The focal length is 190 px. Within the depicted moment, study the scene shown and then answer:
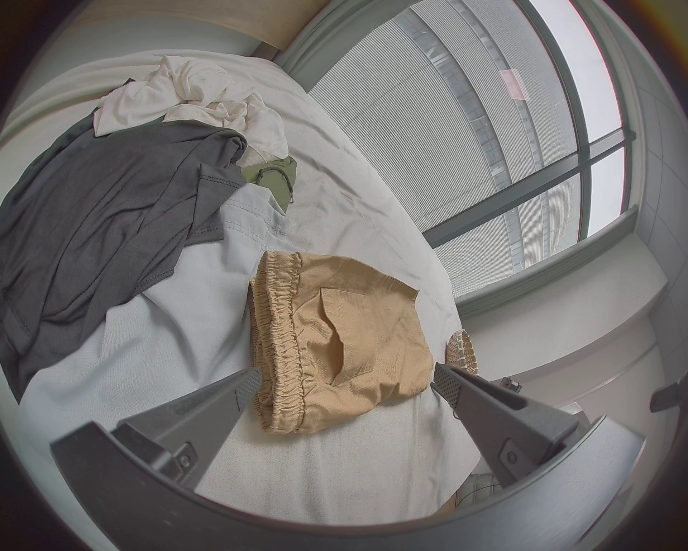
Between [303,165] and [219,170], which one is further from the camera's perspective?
[303,165]

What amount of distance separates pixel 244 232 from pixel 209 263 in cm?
5.0

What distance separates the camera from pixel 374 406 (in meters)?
0.224

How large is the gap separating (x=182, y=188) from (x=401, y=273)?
0.536 m

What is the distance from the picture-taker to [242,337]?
0.510 feet

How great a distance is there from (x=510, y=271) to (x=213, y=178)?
224.7 cm

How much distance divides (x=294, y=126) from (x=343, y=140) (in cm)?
42.5

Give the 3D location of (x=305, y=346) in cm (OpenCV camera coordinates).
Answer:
(-3.5, 6.3, 15.9)

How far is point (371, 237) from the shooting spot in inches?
19.18

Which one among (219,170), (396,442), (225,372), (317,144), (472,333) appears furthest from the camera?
(472,333)

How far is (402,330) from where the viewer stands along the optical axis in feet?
1.325

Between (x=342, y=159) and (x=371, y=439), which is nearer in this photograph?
(x=371, y=439)

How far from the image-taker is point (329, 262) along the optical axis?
0.654ft

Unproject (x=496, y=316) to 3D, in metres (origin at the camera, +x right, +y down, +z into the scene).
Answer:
(1.639, 0.427, 1.625)

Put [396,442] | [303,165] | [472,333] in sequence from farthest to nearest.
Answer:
[472,333]
[303,165]
[396,442]

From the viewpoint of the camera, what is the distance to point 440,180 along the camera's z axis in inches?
43.87

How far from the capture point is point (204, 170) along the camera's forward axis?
141mm

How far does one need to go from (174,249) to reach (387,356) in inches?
12.87

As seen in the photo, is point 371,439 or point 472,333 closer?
point 371,439

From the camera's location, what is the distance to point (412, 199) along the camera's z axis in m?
1.243

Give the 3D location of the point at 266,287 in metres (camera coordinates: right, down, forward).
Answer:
(-0.062, 0.009, 0.143)

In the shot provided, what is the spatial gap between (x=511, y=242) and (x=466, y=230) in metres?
0.543

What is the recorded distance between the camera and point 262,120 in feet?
0.739
